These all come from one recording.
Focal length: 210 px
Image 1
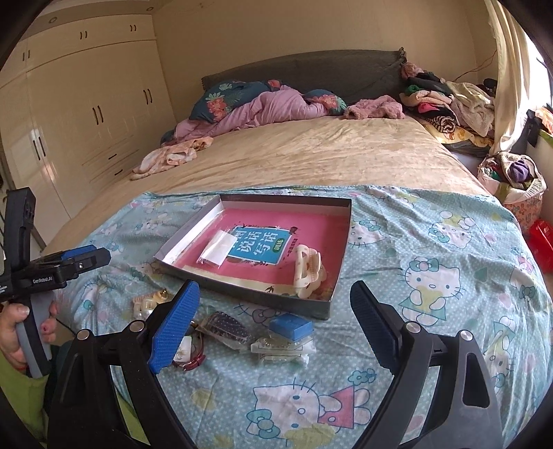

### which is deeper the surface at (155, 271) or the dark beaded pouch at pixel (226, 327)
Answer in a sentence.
Between the dark beaded pouch at pixel (226, 327) and the surface at (155, 271), the one that lies farther from the camera is the surface at (155, 271).

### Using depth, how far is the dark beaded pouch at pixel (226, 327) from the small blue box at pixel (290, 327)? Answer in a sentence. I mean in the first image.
The distance separating the dark beaded pouch at pixel (226, 327) and the small blue box at pixel (290, 327) is roughly 7.8 centimeters.

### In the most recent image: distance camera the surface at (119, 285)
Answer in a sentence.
The estimated depth of the surface at (119, 285) from the camera is 32.5 centimeters.

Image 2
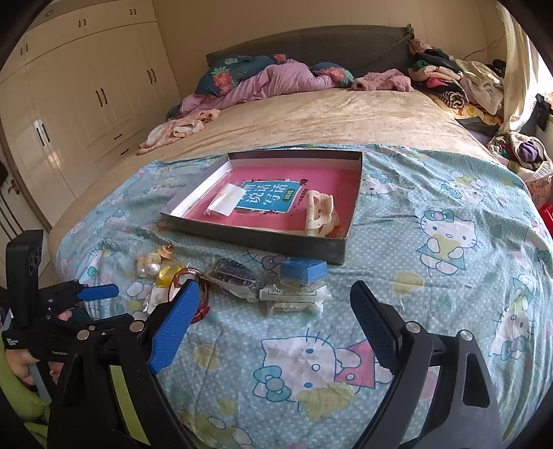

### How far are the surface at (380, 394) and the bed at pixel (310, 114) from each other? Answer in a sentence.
The surface at (380, 394) and the bed at pixel (310, 114) sit about 84.2 centimeters from each other.

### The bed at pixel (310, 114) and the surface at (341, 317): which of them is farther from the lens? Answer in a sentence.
As for the bed at pixel (310, 114) and the surface at (341, 317), the farther away is the bed at pixel (310, 114).

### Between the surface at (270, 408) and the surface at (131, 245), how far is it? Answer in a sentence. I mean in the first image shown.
The distance separating the surface at (131, 245) and the surface at (270, 408) is roughly 48.5 centimeters.

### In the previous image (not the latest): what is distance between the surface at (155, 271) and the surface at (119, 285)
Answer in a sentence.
Between the surface at (155, 271) and the surface at (119, 285), the distance is 8.8 centimeters.

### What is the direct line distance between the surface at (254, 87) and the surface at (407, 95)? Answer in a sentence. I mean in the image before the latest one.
The 3D distance between the surface at (254, 87) and the surface at (407, 95) comes to 127.6 centimeters.

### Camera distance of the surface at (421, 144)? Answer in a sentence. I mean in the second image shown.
The camera depth at the surface at (421, 144) is 41.9 centimeters.

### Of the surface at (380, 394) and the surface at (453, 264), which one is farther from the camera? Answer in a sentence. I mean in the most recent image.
As for the surface at (453, 264) and the surface at (380, 394), the farther away is the surface at (453, 264).

